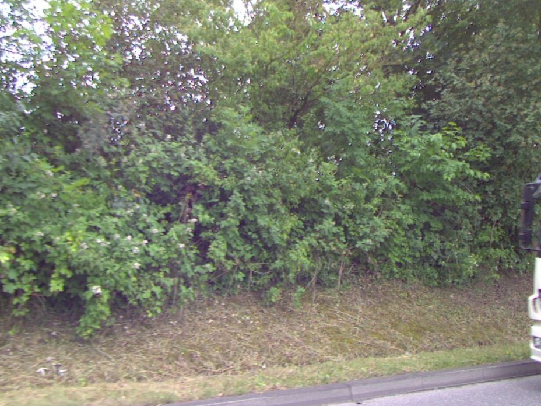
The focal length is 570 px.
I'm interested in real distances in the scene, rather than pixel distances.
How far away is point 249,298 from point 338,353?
1510 mm

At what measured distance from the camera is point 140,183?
7.54 metres

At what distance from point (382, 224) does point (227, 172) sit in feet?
11.7

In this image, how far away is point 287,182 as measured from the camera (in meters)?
8.60

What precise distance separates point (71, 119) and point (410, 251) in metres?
6.19

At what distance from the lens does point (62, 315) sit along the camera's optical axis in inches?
256

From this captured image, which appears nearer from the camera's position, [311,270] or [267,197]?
[267,197]

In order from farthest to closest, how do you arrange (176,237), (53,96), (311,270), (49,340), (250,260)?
(311,270), (250,260), (176,237), (53,96), (49,340)

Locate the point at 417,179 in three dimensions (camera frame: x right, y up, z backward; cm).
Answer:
(259, 38, -1078)

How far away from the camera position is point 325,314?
8.39 meters

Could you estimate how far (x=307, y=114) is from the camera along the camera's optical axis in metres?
10.3

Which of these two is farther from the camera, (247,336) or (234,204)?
(234,204)

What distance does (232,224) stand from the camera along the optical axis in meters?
8.68

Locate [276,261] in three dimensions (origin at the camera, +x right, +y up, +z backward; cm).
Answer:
(7, -80, -820)

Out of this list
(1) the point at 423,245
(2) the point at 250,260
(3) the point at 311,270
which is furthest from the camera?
(1) the point at 423,245

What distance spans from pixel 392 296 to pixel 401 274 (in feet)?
2.87

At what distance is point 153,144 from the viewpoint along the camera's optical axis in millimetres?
7649

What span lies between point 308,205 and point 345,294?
1471 mm

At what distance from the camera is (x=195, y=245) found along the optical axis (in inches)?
325

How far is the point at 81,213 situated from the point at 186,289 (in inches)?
69.9

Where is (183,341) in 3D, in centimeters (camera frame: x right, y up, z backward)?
(-104, -158, -668)

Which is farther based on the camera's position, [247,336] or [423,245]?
[423,245]

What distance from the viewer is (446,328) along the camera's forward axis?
30.2ft
